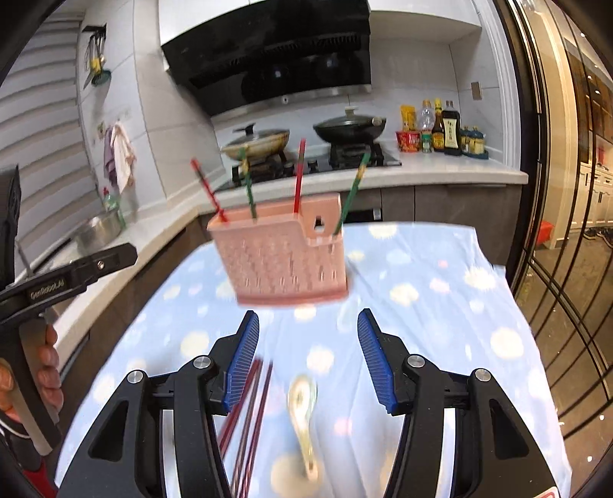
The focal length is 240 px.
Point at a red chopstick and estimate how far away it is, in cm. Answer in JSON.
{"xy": [218, 210], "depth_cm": 34.6}
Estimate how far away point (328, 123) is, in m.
0.867
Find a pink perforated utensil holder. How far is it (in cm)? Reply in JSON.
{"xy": [282, 256], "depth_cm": 32.1}
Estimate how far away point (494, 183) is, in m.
0.644
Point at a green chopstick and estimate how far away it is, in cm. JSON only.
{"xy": [348, 203], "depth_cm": 32.4}
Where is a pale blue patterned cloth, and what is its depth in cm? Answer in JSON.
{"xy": [426, 280], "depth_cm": 35.4}
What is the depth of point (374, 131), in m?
0.829
